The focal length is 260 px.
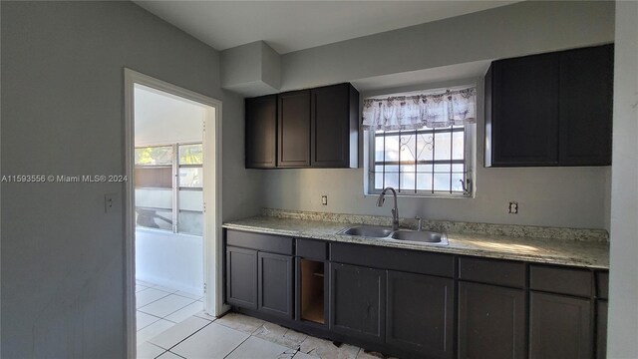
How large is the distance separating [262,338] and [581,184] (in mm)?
2794

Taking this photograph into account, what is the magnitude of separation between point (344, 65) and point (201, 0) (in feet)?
3.91

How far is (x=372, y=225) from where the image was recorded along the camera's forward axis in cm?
255

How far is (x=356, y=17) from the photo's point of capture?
200 centimetres

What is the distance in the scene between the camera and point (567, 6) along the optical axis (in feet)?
5.62

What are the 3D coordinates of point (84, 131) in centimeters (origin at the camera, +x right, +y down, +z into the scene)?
(-144, -30, 159)

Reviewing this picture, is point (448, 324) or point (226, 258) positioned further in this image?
point (226, 258)

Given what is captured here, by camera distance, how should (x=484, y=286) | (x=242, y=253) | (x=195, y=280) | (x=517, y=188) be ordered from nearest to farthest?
(x=484, y=286) → (x=517, y=188) → (x=242, y=253) → (x=195, y=280)

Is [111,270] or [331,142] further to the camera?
[331,142]

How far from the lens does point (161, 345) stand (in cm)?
210

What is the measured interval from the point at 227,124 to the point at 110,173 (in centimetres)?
117

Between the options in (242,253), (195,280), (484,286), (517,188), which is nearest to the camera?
(484,286)

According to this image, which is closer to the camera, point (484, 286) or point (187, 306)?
point (484, 286)

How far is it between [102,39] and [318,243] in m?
2.05

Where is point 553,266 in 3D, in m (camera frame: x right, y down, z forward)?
(1.39, 0.52, 1.53)

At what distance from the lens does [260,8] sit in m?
1.89

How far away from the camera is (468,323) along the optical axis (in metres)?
1.72

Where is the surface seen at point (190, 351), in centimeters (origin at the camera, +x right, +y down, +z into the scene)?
(-101, 135, 204)

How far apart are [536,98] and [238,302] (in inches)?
119

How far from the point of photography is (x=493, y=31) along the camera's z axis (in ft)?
6.16

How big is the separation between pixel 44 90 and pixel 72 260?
38.5 inches

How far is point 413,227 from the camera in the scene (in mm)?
2412

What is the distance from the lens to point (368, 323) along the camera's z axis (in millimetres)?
1994
